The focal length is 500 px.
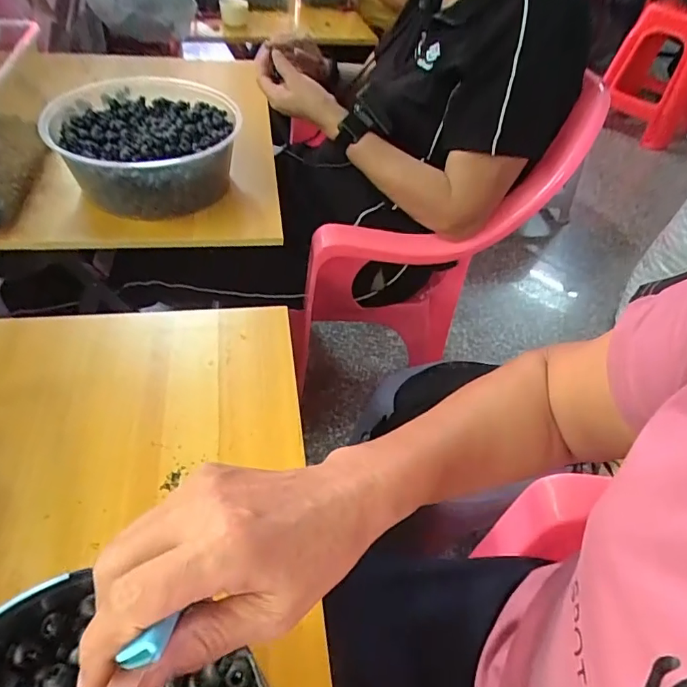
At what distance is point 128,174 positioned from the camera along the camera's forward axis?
23.11 inches

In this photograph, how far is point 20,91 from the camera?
78.1 centimetres

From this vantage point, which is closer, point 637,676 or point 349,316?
point 637,676

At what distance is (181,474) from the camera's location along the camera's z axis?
0.413 m

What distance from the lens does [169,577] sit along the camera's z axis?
0.198 meters

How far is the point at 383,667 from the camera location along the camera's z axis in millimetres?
468

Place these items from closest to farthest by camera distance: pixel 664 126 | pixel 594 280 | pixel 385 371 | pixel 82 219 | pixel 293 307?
pixel 82 219 → pixel 293 307 → pixel 385 371 → pixel 594 280 → pixel 664 126

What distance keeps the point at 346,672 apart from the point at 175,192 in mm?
560

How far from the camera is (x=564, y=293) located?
1374mm

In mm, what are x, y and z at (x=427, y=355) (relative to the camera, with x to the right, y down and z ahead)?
(182, 26, 1091)

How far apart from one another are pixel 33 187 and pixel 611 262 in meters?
1.496

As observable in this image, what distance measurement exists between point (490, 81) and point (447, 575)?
0.598 metres

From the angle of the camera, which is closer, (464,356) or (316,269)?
(316,269)

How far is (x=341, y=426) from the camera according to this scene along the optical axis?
42.45 inches

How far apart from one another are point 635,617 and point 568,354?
200 mm

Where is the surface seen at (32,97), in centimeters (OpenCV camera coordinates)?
(-50.0, -39.6, 81.0)

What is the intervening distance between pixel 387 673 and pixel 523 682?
0.197 meters

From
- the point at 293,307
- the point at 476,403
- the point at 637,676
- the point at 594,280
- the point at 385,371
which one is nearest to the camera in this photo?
the point at 637,676

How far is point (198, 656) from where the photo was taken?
204mm

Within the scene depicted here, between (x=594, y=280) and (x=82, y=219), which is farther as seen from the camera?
(x=594, y=280)

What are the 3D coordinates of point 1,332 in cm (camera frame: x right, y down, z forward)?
(-34.3, -1.1, 50.4)

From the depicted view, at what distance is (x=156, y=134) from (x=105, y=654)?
61.1 centimetres

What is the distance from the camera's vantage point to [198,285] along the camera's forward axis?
2.813ft
